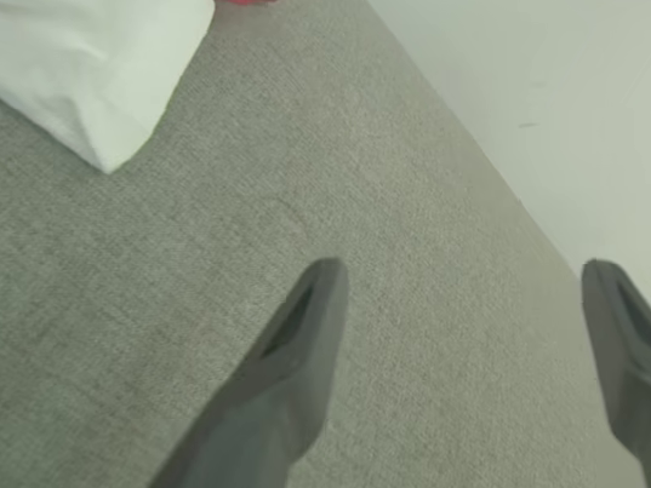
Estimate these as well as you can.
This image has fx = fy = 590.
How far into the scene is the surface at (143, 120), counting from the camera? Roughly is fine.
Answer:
About 7 in.
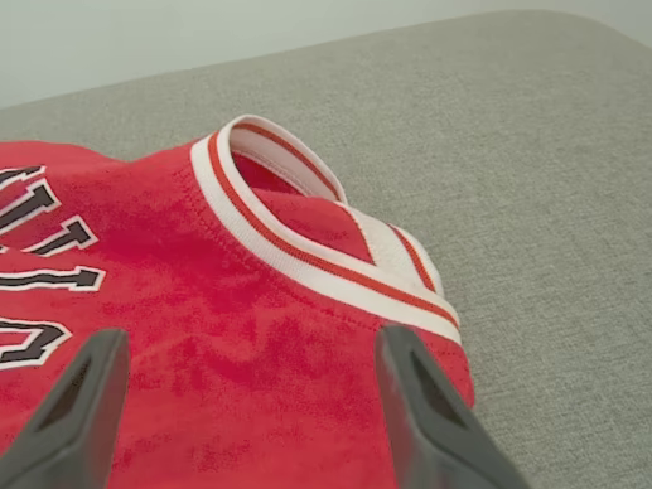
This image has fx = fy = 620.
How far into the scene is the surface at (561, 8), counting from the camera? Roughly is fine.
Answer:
About 27 in.
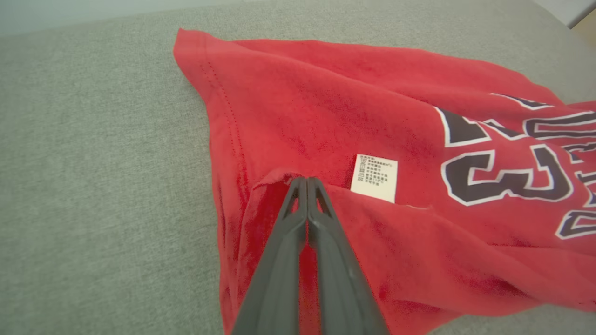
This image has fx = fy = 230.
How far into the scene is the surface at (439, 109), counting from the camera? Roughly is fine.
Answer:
About 5 in.
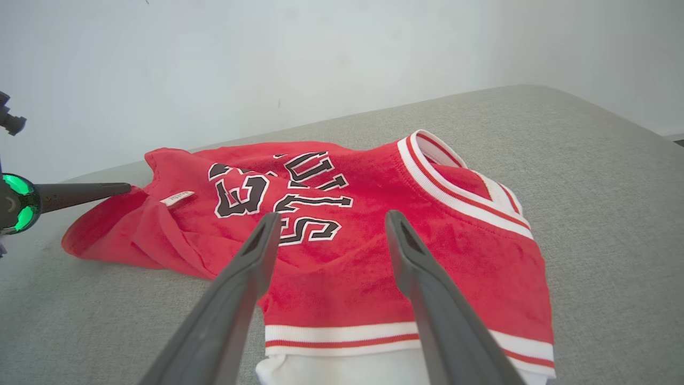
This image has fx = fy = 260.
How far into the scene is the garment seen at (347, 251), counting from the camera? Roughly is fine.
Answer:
About 7 in.
